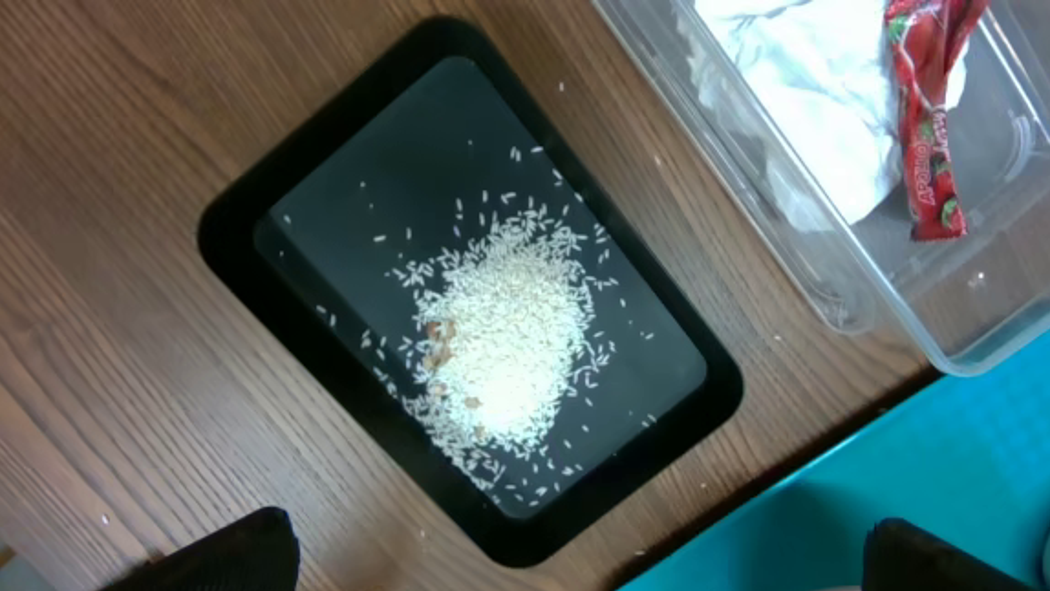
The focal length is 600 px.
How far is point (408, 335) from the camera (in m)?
0.36
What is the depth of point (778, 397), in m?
0.39
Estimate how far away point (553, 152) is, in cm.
34.7
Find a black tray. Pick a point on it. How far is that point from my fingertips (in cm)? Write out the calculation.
Where the fingertips would meet: pixel (578, 541), depth ≈ 9.5 cm
Black tray: pixel (401, 154), depth ≈ 34.0 cm
Forward = object depth - fingertip depth = 34.0 - 9.5 = 24.5 cm
Right of the fingertips ≈ -10.4 cm
Down from the fingertips ≈ -13.5 cm
Total distance = sqrt(forward^2 + right^2 + down^2) = sqrt(24.5^2 + (-10.4)^2 + (-13.5)^2) = 29.8 cm
